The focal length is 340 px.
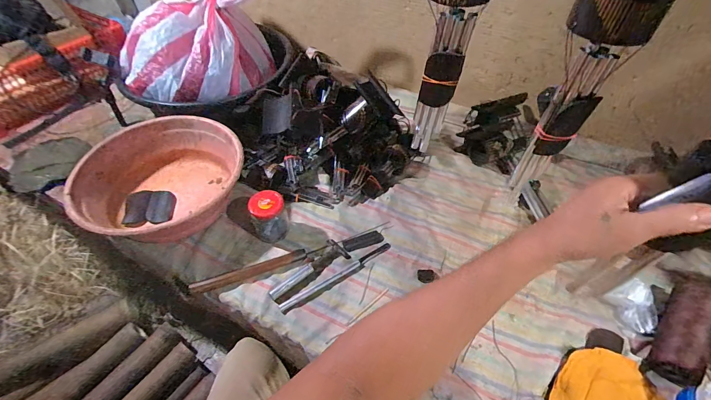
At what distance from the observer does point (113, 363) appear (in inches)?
37.98

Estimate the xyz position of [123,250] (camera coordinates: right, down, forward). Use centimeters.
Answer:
(-69.4, 15.0, 103.2)

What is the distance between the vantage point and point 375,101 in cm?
77.9

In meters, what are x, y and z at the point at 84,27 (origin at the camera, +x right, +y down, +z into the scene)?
(-0.693, -0.440, 0.880)

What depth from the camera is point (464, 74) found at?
2.841ft

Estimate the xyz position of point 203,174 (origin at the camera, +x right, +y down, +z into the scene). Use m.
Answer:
(-0.368, -0.062, 0.836)

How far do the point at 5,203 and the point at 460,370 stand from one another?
1.112 meters

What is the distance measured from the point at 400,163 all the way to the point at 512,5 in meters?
0.414

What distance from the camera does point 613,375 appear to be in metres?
0.523

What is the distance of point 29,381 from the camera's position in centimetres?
90.6

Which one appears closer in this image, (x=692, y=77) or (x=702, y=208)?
(x=702, y=208)

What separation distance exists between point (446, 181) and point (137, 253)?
945 millimetres

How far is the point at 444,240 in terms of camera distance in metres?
0.697

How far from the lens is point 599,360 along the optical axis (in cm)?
53.4

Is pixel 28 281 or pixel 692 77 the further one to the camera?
pixel 28 281

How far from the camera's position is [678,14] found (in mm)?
642

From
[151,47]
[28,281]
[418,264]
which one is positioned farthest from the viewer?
[28,281]

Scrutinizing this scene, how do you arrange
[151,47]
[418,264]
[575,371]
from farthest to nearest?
[151,47] > [418,264] > [575,371]

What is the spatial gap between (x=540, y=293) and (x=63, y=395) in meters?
1.189

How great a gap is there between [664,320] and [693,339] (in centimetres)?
4.7

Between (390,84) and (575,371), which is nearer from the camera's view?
(575,371)

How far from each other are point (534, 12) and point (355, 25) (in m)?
0.454

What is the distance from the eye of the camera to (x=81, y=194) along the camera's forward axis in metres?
0.674
